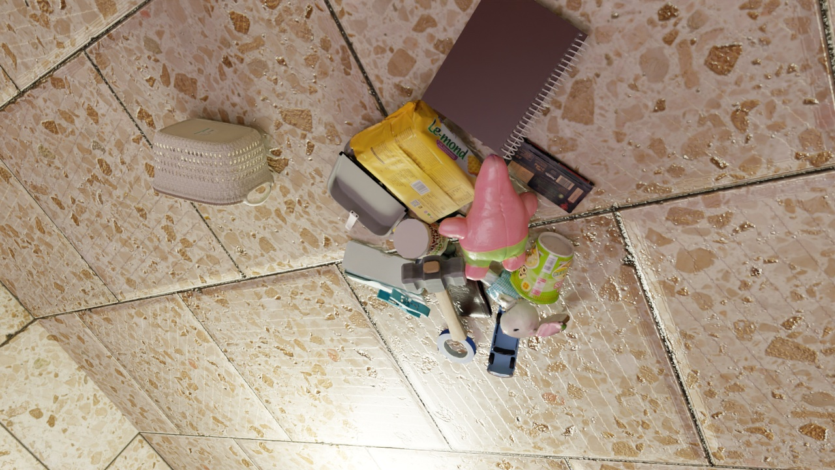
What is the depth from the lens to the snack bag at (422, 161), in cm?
105.1
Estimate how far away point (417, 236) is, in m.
1.123
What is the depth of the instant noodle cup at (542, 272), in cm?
110.4
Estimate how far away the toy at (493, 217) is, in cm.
103.6
